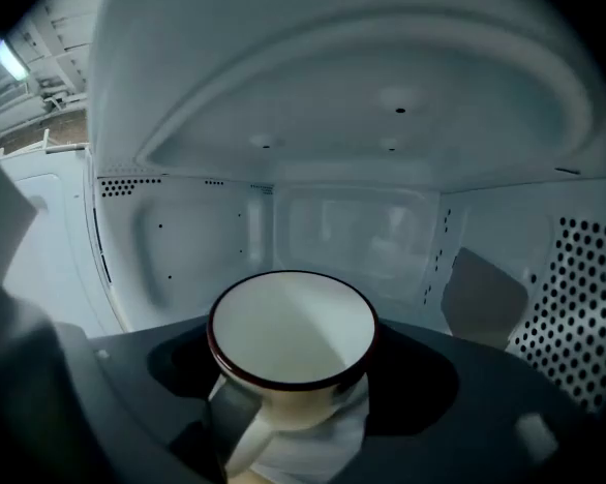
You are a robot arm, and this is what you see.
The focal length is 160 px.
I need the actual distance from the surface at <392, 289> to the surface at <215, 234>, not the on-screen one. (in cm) approx 28.1 centimeters
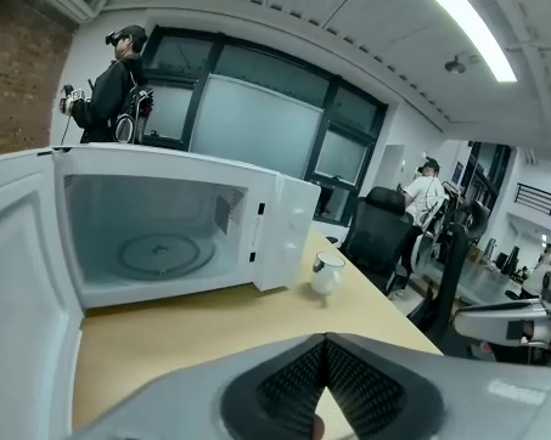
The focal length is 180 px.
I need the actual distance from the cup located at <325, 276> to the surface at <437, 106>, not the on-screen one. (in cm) approx 349.3 centimeters
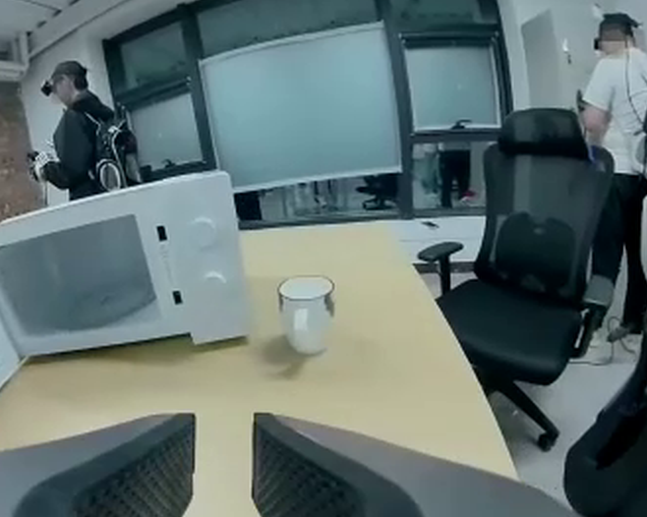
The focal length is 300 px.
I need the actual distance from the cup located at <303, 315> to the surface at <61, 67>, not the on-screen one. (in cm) approx 187.3 centimeters
